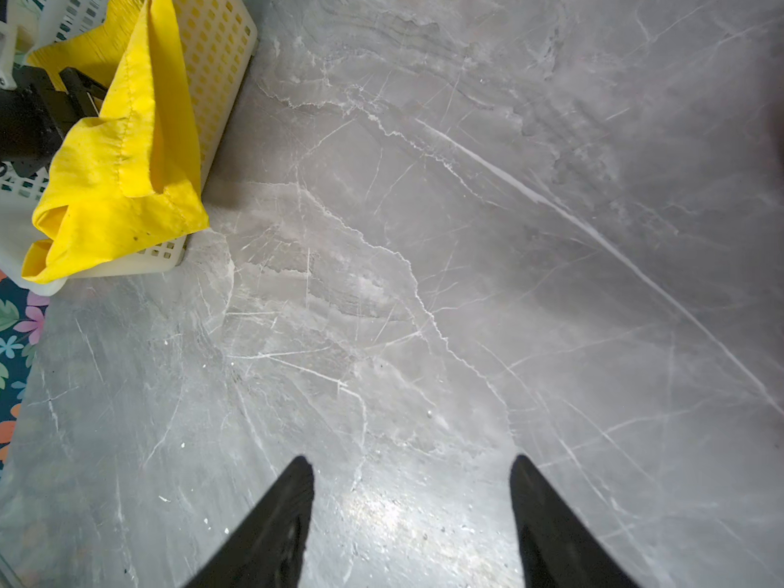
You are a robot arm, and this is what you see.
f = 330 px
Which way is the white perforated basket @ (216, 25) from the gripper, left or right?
left
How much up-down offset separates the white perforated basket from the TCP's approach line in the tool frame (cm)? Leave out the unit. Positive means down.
-15.4
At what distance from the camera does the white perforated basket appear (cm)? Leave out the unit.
31.9
